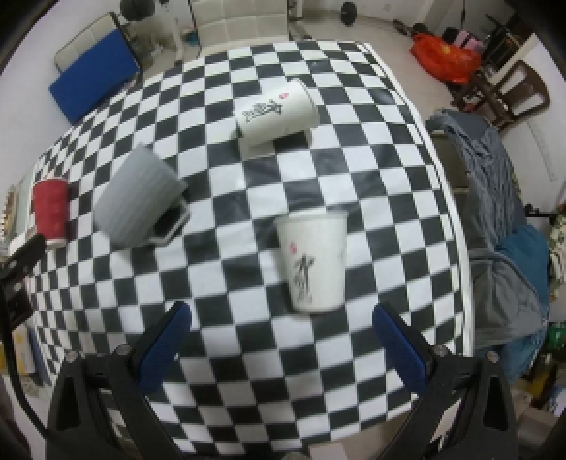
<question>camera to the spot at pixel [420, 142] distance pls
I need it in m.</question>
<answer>0.276m</answer>
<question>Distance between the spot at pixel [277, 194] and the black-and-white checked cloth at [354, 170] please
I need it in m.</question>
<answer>0.107m</answer>
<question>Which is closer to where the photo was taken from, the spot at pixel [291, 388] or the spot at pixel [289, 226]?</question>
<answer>the spot at pixel [289, 226]</answer>
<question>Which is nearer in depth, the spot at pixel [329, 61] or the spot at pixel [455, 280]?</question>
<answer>the spot at pixel [455, 280]</answer>
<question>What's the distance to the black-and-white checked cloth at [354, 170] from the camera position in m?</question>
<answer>0.267m</answer>
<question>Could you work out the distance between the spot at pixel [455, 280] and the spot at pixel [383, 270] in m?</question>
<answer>0.139m</answer>
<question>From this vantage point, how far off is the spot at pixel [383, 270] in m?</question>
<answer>0.252m</answer>
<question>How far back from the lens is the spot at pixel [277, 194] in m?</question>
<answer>0.261m</answer>
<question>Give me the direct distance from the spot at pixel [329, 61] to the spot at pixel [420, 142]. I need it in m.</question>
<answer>0.218m</answer>
